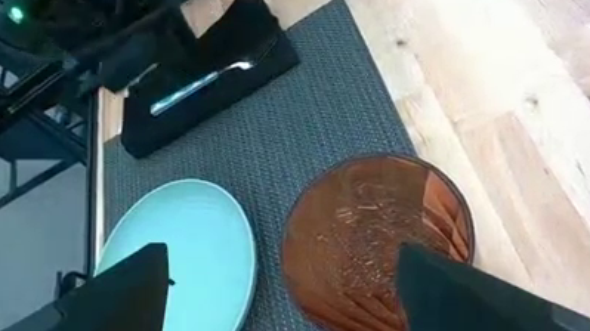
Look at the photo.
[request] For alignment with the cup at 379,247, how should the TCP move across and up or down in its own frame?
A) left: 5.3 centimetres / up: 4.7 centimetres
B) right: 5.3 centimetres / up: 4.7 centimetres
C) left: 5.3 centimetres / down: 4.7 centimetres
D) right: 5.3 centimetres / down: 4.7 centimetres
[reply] D)
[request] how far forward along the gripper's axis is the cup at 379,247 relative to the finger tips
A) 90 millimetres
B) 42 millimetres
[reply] A)
